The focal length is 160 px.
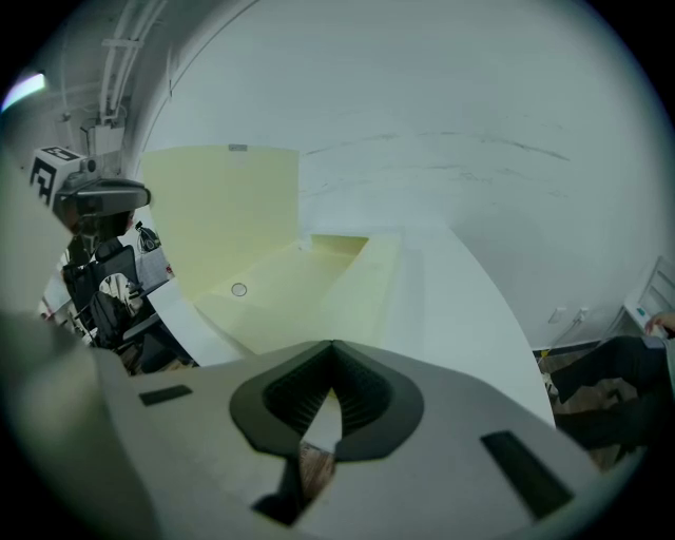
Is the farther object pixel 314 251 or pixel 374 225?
pixel 374 225

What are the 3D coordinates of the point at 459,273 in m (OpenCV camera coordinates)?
(0.243, 0.015, 0.269)

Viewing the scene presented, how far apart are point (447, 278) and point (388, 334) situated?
171 mm

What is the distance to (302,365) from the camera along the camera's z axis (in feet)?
0.249

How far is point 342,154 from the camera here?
50.1cm

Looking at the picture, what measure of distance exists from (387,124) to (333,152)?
20.8cm

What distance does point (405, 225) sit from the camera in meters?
0.549

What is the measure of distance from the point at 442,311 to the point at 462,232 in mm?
442

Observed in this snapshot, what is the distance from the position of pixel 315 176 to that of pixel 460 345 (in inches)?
25.89

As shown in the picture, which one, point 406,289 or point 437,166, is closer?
point 406,289

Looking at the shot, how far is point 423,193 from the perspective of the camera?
1.549 ft

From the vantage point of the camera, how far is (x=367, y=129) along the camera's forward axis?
0.429 m

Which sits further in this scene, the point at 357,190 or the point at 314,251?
the point at 357,190

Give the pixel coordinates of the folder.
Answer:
(286, 286)

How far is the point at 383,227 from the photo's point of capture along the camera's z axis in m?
0.571

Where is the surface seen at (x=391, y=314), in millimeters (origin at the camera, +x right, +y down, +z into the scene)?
(83, 73, 224)

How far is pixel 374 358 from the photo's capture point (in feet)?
0.270

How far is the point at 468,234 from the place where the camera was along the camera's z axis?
470 millimetres
